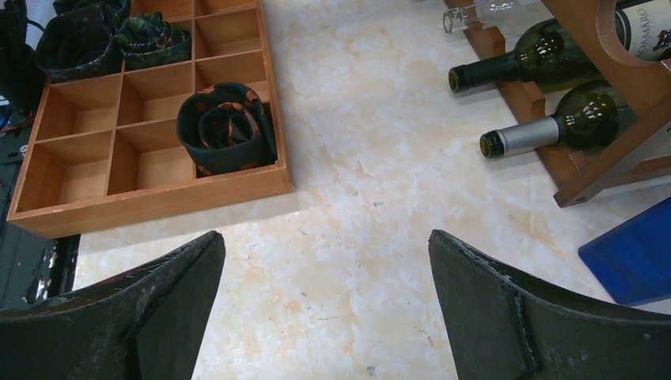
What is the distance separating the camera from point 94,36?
1.374 feet

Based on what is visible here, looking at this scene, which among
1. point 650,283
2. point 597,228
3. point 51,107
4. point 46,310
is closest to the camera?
point 46,310

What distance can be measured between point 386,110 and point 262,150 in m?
0.168

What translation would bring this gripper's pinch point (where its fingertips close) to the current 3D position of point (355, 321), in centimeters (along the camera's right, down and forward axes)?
(2.2, 9.3, 15.3)

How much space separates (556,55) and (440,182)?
0.623 ft

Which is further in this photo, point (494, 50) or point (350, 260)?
point (494, 50)

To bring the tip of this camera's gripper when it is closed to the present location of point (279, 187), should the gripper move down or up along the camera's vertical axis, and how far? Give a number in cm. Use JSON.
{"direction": "up", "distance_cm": 2.6}

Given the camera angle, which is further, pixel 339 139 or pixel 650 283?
pixel 339 139

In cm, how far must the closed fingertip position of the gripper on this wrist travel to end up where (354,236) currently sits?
19.3

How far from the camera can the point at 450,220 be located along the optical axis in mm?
342

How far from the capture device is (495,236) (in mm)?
332

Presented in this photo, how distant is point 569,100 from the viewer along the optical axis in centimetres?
34.2

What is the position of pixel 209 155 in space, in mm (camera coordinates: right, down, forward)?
(-113, -33, 306)

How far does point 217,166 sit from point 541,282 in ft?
0.927

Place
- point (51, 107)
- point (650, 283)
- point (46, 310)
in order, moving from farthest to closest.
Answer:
point (51, 107) > point (650, 283) > point (46, 310)

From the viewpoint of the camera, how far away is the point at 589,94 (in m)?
0.333

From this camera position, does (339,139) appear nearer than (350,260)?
No

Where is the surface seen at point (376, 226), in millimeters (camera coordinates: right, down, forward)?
(41, 34, 343)

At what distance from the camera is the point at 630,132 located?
25.3 centimetres

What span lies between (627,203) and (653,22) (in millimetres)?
187

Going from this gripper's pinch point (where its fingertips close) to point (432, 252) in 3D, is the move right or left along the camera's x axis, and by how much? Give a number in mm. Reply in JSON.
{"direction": "right", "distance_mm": 45}

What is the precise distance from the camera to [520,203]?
0.346 meters

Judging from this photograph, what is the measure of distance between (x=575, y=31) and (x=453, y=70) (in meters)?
0.124

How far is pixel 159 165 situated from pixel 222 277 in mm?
156

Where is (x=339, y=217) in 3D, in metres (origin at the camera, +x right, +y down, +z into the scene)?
(0.004, 0.025, 0.350)

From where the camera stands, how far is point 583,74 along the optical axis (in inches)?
14.84

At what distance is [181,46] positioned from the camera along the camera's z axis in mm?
404
